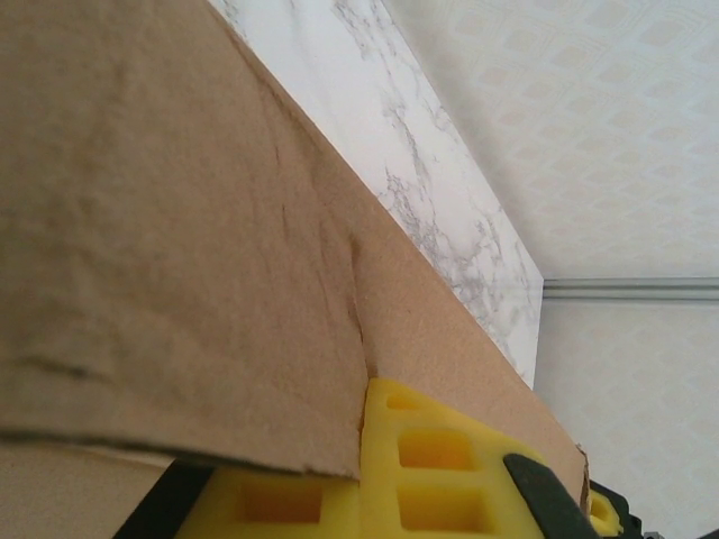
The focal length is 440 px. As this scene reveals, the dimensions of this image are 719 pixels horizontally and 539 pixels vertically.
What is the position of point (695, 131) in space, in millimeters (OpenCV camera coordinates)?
(341, -137, 440)

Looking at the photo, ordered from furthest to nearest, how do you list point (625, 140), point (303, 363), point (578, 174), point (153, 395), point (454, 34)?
point (578, 174), point (625, 140), point (454, 34), point (303, 363), point (153, 395)

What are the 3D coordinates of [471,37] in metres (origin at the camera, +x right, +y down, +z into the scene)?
(0.107, -0.217, 0.412)

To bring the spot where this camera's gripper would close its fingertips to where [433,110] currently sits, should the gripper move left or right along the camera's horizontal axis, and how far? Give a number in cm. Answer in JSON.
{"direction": "right", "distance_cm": 7.5}

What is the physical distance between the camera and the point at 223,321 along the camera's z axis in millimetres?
62

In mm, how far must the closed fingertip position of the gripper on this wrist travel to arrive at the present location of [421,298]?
35

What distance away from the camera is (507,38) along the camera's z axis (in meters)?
0.404

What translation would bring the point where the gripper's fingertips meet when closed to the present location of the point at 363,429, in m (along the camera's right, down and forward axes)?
(0.000, -0.003, -0.023)

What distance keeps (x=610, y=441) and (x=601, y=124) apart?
498 millimetres

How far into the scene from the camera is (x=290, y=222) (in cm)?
8.3

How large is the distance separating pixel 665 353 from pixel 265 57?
29.42 inches

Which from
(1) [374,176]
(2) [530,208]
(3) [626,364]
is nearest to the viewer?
(1) [374,176]

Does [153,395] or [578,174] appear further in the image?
[578,174]

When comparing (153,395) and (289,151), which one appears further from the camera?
(289,151)

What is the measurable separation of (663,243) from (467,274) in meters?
0.339

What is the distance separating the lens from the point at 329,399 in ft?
0.248

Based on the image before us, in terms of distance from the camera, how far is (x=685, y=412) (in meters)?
0.650

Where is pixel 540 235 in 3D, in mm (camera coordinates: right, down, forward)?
(290, -51, 696)

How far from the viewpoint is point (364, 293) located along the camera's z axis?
0.333 feet

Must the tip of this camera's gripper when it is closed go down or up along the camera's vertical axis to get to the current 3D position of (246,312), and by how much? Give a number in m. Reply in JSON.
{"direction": "up", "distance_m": 0.023}

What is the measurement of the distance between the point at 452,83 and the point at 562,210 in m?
0.271

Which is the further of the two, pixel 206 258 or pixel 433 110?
pixel 433 110

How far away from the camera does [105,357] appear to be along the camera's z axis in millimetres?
49

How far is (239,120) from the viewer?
0.079m

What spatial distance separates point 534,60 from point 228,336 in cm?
45.1

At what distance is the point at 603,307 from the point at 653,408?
0.182 metres

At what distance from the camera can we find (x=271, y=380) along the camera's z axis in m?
0.067
